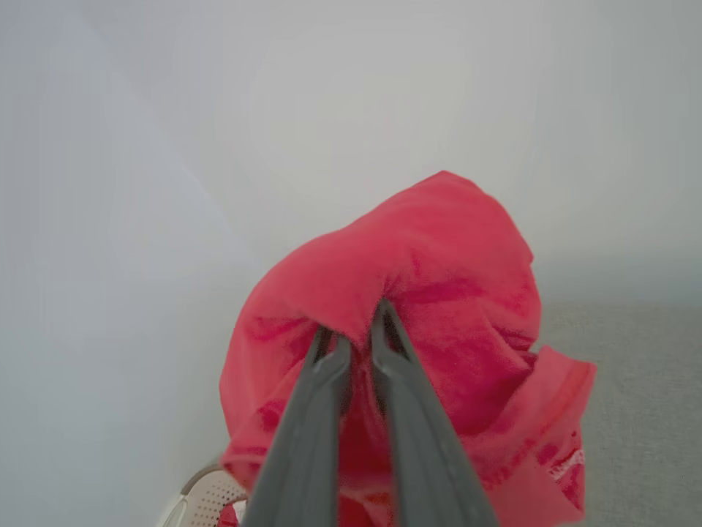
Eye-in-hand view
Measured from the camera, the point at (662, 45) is 31 cm away.
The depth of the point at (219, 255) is 70 cm.
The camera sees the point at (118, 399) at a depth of 53 cm.
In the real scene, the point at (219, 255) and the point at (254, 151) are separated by 23 cm, point to point.
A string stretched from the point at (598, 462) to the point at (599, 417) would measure 4 cm.
